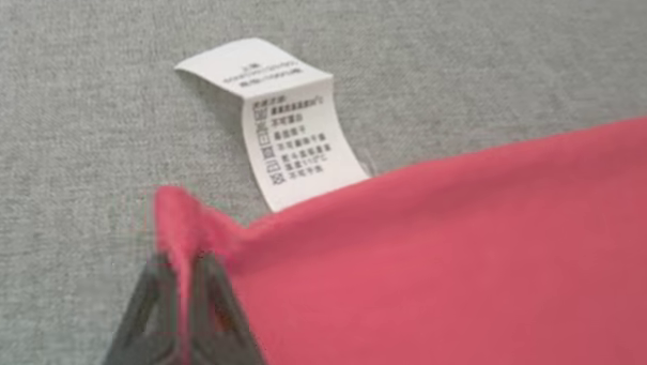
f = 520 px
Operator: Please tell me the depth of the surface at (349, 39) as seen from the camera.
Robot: It's about 6.3 inches away.
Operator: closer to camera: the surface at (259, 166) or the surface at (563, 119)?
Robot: I'd say the surface at (259, 166).
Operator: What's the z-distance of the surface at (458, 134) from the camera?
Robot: Roughly 5.7 inches from the viewpoint.
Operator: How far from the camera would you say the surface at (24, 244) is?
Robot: I'd say 3.9 inches.
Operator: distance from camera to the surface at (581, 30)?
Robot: That's 7.3 inches.
